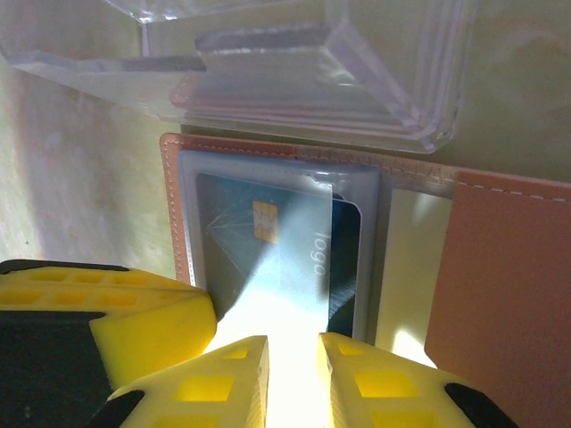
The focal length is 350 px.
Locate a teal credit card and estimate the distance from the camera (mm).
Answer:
(254,236), 96 mm

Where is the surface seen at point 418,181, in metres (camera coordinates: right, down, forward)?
(0.030, -0.007, 0.078)

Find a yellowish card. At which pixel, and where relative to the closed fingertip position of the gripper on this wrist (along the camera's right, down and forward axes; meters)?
(406, 259), offset (0.027, -0.026, -0.009)

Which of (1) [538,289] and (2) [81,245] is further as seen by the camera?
(2) [81,245]

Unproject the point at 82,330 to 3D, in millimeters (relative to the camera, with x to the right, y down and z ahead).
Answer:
(-49, 28, 83)

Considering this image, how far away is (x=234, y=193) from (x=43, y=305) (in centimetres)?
5.9

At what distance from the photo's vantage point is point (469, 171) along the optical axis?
0.232 feet

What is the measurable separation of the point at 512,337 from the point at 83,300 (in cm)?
10.7

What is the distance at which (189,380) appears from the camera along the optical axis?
71mm

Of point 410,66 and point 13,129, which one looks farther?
point 13,129

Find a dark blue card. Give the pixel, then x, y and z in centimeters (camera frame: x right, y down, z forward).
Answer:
(346, 259), at (1.4, 1.0, 8.0)

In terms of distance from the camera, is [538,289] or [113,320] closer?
[538,289]

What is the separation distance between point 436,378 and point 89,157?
7.24 inches

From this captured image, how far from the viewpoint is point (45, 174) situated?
0.739 feet

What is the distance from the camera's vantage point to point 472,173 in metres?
0.070

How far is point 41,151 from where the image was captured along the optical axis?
0.218 metres

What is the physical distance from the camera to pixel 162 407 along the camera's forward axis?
0.193 feet

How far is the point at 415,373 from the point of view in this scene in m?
0.069

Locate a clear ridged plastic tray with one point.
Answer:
(294,80)

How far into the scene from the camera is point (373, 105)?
3.09 inches

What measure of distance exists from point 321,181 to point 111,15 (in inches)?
4.65
